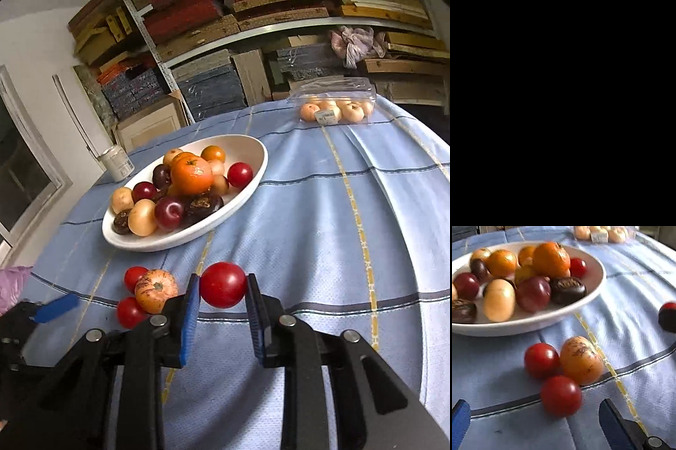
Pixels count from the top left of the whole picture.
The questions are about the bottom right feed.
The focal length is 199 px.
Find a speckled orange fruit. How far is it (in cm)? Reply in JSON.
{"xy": [581, 359], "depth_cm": 14.3}
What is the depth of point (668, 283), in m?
0.272
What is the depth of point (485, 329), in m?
0.167
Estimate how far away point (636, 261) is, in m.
0.334
